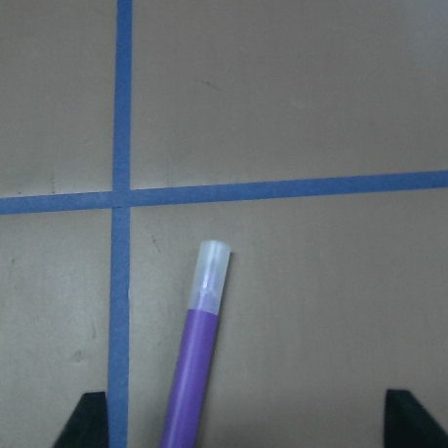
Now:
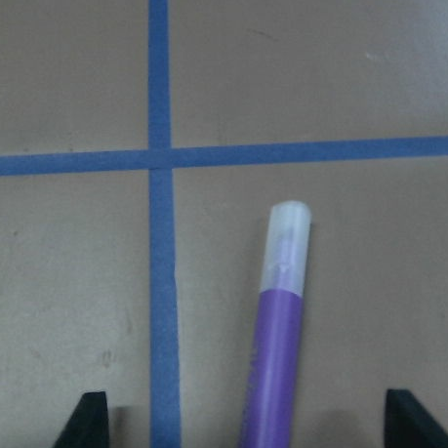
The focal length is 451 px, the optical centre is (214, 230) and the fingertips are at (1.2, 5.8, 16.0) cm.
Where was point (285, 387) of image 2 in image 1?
[199, 381]
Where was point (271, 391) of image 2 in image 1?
[187, 384]
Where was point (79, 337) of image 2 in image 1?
[58, 339]
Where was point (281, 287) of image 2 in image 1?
[200, 308]
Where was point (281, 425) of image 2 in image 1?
[193, 407]
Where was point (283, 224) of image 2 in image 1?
[207, 258]
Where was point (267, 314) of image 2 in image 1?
[189, 327]
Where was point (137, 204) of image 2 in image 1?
[101, 237]
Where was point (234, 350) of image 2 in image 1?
[168, 351]
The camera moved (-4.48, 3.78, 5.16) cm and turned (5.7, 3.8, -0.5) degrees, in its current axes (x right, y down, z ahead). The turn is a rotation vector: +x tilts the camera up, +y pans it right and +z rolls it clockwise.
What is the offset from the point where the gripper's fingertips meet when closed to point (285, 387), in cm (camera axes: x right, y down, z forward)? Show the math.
In image 1: (199, 381)
Lens distortion: small
Without the rotation = (199, 381) rotated by (-5.7, -3.8, 0.5) degrees = (166, 433)
Parallax in x = 166 - 285 = -119 px
Pixels from centre = 166 - 214 = -48 px
Depth = (focal length · move right - pixels from centre · move ahead) / parallax = (451 · (-4.48) - (-48) · 5.16) / (-119) = (-2020.48 - (-247.68)) / (-119) = -1772.8 / (-119) = 14.9 cm
Right of the camera = (x - centre x) · depth / focal length = (285 - 214) · 14.9 / 451 = 2.3 cm
Down from the camera = (y - centre y) · depth / focal length = (387 - 230) · 14.9 / 451 = 5.2 cm
Offset = (right, down, depth) - fingertips = (2.3, 5.2, 14.9) - (1.2, 5.8, 16.0) = (1.1, -0.6, -1.1) cm
Is that point where the fingertips would close? yes
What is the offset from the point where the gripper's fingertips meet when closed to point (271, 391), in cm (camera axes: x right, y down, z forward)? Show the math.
In image 1: (187, 384)
Lens distortion: small
Without the rotation = (187, 384) rotated by (-5.7, -3.8, 0.5) degrees = (153, 437)
Parallax in x = 153 - 271 = -118 px
Pixels from centre = 153 - 214 = -61 px
Depth = (focal length · move right - pixels from centre · move ahead) / parallax = (451 · (-4.48) - (-61) · 5.16) / (-118) = (-2020.48 - (-314.76)) / (-118) = -1705.72 / (-118) = 14.5 cm
Right of the camera = (x - centre x) · depth / focal length = (271 - 214) · 14.5 / 451 = 1.8 cm
Down from the camera = (y - centre y) · depth / focal length = (391 - 230) · 14.5 / 451 = 5.2 cm
Offset = (right, down, depth) - fingertips = (1.8, 5.2, 14.5) - (1.2, 5.8, 16.0) = (0.6, -0.6, -1.5) cm
Is that point where the fingertips would close? yes
